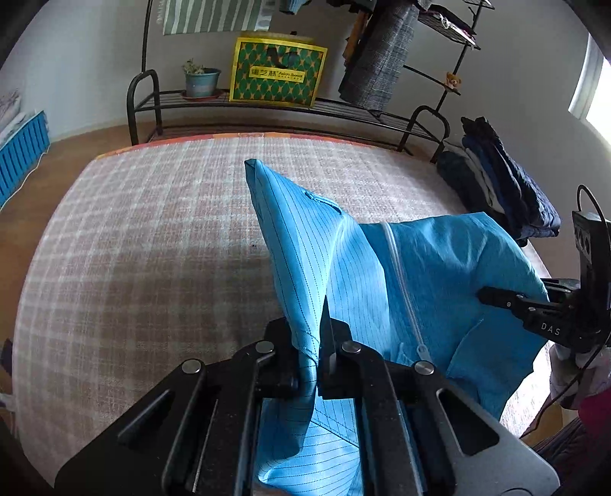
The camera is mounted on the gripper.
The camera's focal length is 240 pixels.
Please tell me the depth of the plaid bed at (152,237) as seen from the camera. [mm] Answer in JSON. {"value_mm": 241}
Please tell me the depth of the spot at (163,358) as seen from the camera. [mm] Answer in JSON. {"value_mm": 163}
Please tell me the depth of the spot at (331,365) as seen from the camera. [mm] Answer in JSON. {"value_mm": 73}
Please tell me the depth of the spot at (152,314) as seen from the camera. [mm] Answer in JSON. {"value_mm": 186}
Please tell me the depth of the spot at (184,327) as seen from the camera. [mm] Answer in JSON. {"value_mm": 187}
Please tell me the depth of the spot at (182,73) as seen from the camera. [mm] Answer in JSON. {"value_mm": 847}
